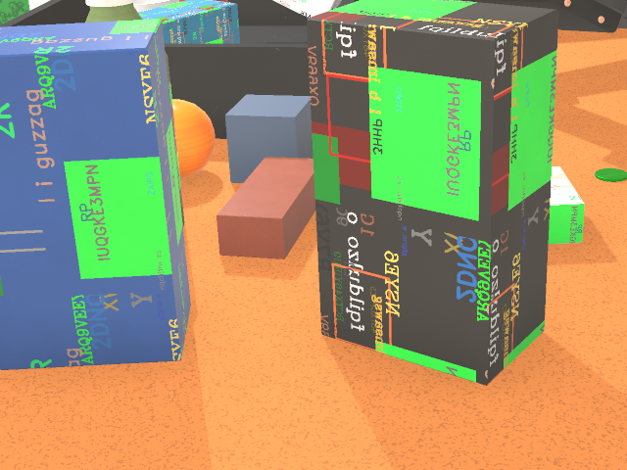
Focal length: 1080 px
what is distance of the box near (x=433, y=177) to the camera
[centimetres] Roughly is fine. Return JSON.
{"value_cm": 48}
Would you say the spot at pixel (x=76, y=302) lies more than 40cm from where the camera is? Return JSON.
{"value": true}
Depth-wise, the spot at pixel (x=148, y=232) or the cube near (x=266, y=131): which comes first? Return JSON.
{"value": "spot at pixel (x=148, y=232)"}
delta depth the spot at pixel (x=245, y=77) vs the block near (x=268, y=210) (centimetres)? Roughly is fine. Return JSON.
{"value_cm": 19}
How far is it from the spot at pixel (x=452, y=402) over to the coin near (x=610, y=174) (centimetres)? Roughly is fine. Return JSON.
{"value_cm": 31}
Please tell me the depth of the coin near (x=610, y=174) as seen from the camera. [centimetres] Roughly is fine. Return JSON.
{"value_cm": 75}
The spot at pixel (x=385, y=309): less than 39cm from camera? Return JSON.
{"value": false}
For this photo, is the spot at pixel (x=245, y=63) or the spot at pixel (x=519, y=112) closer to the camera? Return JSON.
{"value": "spot at pixel (x=519, y=112)"}
